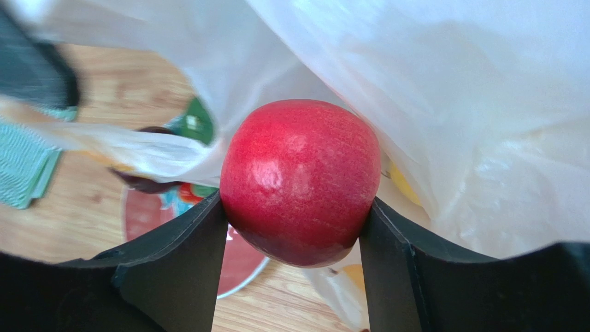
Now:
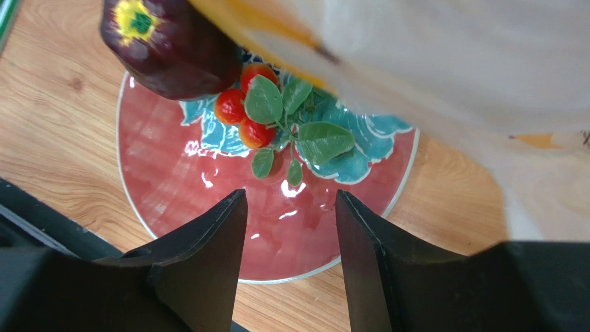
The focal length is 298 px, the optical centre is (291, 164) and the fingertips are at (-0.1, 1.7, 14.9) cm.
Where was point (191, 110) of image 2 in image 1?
[166, 199]
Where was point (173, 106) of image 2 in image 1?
[155, 199]
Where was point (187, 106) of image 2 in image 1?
[163, 197]
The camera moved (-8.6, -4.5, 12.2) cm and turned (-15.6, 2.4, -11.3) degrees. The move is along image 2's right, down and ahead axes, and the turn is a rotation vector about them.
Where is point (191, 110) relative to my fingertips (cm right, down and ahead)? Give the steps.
Same point in image 1: (166, 199)
Lens distortion: small
Without the rotation = (166, 199) rotated by (15.6, -2.4, 11.3) degrees = (152, 90)
Shift in x = 152 - 191 = -39 px
Pixels from centre = 152 - 291 = -139 px
Depth = (focal length * move right - pixels from centre * move ahead) / shift = (298 * (-8.6) - (-139) * 12.2) / (-39) = (-2562.8 - (-1695.8)) / (-39) = -867 / (-39) = 22.2 cm
Right of the camera = (x - centre x) * depth / focal length = (191 - 291) * 22.2 / 298 = -7.4 cm
Down from the camera = (y - centre y) * depth / focal length = (110 - 164) * 22.2 / 298 = -4.0 cm
Offset = (right, down, depth) - fingertips = (-7.4, -4.0, 22.2) - (-0.1, 1.7, 14.9) = (-7.3, -5.7, 7.3) cm
Would the fingertips close on that exact spot? no
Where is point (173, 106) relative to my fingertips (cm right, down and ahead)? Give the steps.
Same point in image 1: (155, 199)
Lens distortion: small
Without the rotation = (155, 199) rotated by (15.6, -2.4, 11.3) degrees = (141, 88)
Shift in x = 141 - 173 = -32 px
Pixels from centre = 141 - 291 = -150 px
Depth = (focal length * move right - pixels from centre * move ahead) / shift = (298 * (-8.6) - (-150) * 12.2) / (-32) = (-2562.8 - (-1830)) / (-32) = -732.8 / (-32) = 22.9 cm
Right of the camera = (x - centre x) * depth / focal length = (173 - 291) * 22.9 / 298 = -9.1 cm
Down from the camera = (y - centre y) * depth / focal length = (106 - 164) * 22.9 / 298 = -4.5 cm
Offset = (right, down, depth) - fingertips = (-9.1, -4.5, 22.9) - (-0.1, 1.7, 14.9) = (-9.0, -6.2, 8.0) cm
Would the fingertips close on that exact spot? no
